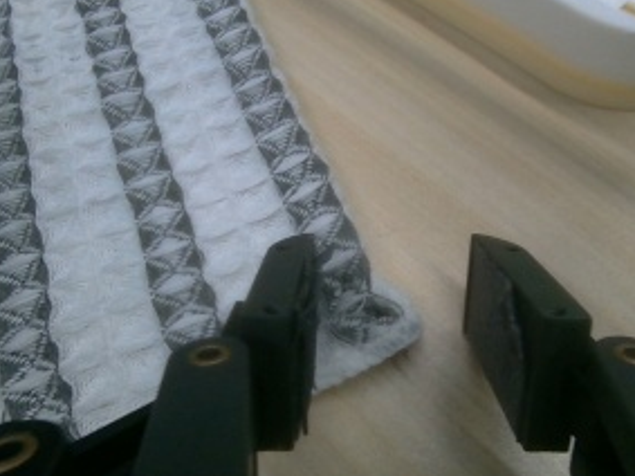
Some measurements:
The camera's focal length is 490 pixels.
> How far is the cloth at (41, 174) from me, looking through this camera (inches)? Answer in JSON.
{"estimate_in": 5.4}
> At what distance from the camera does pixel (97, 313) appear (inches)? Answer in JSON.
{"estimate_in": 4.5}
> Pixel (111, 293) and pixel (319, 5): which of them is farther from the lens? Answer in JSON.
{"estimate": "pixel (319, 5)"}
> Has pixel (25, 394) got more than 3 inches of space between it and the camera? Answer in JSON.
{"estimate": true}
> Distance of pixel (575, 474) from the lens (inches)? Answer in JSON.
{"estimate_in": 2.7}
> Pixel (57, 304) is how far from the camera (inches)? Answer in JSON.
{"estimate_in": 4.6}
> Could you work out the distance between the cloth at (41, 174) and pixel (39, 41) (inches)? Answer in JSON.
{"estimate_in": 2.2}
